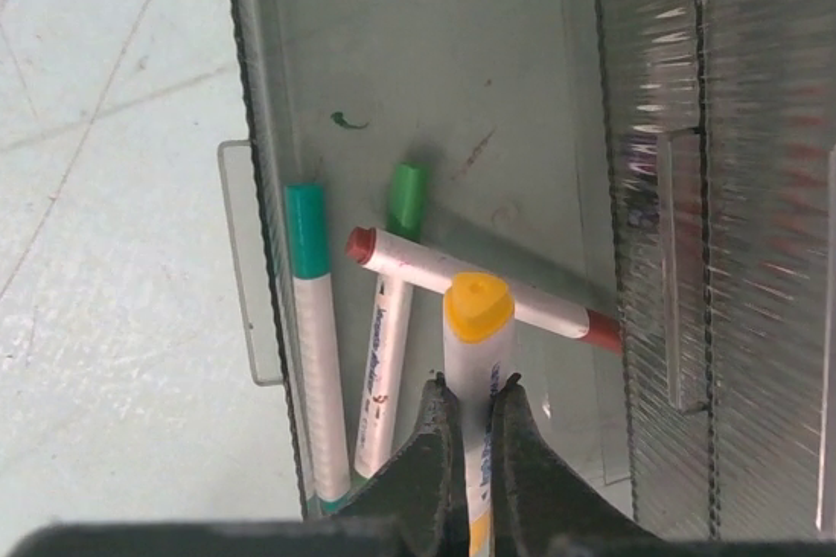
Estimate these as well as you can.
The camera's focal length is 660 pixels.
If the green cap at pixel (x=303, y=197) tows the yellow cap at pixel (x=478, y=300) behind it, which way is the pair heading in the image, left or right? left
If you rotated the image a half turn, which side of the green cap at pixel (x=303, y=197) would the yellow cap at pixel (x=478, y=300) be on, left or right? left
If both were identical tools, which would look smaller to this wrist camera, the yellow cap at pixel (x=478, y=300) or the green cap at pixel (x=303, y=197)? the green cap
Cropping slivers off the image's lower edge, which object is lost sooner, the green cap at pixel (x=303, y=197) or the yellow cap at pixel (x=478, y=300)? the yellow cap
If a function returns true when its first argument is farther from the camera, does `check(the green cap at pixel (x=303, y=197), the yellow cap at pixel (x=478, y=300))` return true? yes
